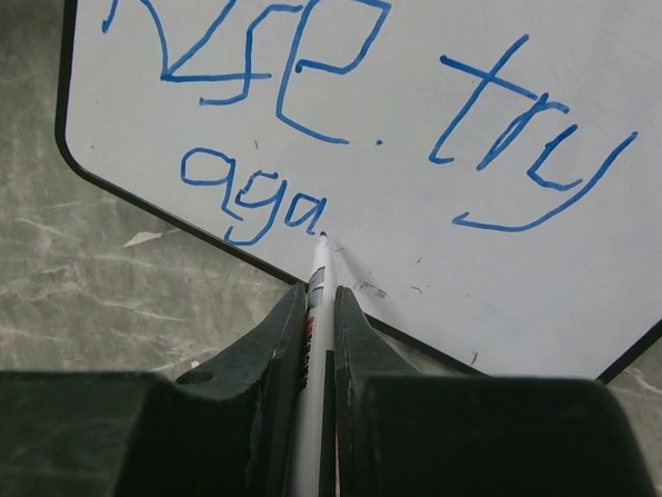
Who is nearer to the camera, the white marker @ [318, 280] or the spot at [38, 425]?
spot at [38, 425]
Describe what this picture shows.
A black gripper holds a marker against a whiteboard with blue handwriting on it, and a grey, marbled surface is visible around the board.
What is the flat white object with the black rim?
It is a whiteboard.
Find the depth of the spot at [261, 331]. [centimeters] No need to be exact.
10
